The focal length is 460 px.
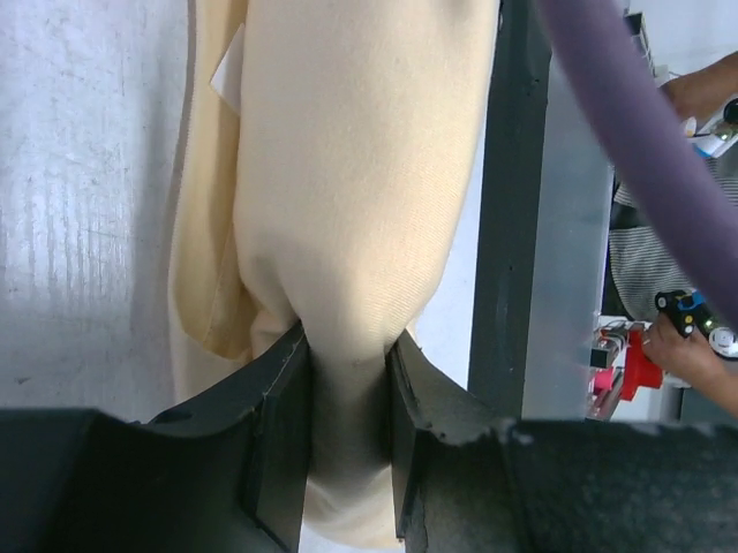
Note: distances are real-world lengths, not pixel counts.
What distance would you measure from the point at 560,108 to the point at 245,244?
439mm

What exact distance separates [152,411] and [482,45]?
0.140m

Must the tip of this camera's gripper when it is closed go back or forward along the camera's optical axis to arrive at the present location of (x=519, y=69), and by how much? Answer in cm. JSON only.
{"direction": "forward", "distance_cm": 20.3}

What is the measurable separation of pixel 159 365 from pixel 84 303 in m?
0.029

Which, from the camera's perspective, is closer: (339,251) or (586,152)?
(339,251)

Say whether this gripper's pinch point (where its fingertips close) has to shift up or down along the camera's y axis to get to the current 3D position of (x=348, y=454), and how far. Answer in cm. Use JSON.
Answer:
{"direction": "down", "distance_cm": 3.2}

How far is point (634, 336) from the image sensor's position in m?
0.964

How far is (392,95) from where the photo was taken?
4.54 inches

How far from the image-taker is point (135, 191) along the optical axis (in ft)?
0.404

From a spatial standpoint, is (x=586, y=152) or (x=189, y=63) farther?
(x=586, y=152)

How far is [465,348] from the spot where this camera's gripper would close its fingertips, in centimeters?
18.7

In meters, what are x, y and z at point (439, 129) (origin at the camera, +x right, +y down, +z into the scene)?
(0.020, -0.041, 0.121)

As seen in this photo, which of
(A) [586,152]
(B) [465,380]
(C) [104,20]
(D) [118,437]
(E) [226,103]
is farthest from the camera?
(A) [586,152]

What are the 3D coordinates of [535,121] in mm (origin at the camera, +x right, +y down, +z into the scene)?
(149, -141, 396)

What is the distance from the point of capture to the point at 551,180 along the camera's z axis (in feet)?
1.500

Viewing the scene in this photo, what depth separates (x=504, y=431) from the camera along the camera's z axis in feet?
0.114

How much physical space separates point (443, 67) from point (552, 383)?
509 mm

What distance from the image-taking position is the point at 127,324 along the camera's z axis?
0.125 m

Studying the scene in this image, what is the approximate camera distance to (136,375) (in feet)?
0.421

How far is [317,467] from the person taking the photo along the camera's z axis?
13.2cm

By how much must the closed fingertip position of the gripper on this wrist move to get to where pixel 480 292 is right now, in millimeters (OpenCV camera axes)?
(88, -10, 181)

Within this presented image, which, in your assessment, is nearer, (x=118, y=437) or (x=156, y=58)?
(x=118, y=437)

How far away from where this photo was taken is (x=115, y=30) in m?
0.115

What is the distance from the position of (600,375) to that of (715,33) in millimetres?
1575

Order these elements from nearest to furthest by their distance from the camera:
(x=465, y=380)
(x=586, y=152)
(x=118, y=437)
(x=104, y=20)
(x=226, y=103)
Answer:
(x=118, y=437), (x=104, y=20), (x=226, y=103), (x=465, y=380), (x=586, y=152)

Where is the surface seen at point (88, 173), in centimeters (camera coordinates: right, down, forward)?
(-7.0, -2.7, 11.3)

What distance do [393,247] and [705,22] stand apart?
2.120 m
